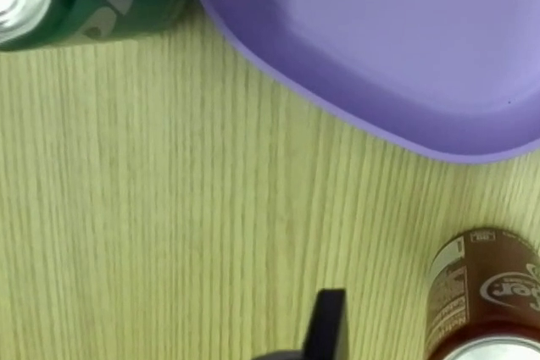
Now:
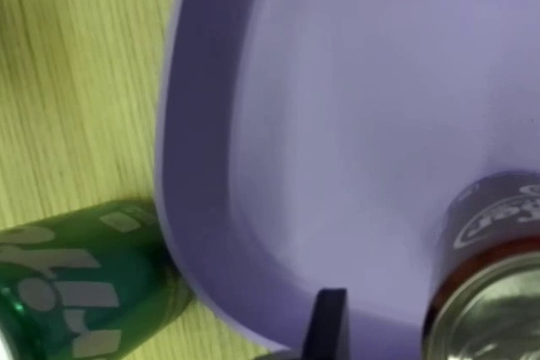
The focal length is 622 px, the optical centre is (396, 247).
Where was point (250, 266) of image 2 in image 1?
out of view
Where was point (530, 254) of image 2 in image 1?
moved
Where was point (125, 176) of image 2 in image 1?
out of view
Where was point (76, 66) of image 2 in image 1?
out of view
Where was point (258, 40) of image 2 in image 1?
out of view
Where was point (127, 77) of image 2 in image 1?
out of view
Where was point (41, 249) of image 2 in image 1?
out of view
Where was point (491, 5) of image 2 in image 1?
out of view
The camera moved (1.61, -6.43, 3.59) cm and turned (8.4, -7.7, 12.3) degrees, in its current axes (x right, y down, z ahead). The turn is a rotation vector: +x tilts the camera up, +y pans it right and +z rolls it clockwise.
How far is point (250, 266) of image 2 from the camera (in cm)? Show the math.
In image 1: out of view, so can't triangulate
Depth ≈ 25.1 cm
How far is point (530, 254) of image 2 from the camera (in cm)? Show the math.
In image 1: it moved, so can't triangulate
Depth ≈ 14.8 cm
